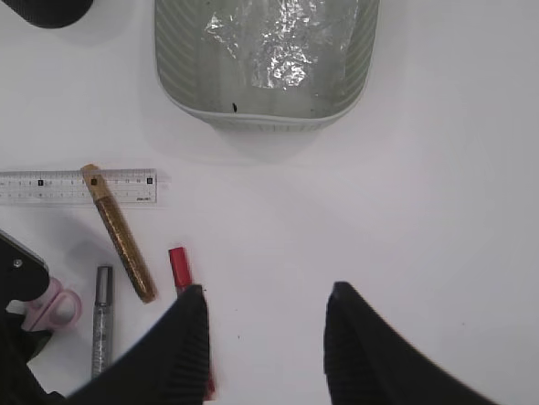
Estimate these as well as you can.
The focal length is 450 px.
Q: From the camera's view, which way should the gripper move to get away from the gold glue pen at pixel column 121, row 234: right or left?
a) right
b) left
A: a
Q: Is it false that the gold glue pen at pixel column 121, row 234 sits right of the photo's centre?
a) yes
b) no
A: a
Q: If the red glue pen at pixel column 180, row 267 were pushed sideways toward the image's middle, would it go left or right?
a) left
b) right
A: b
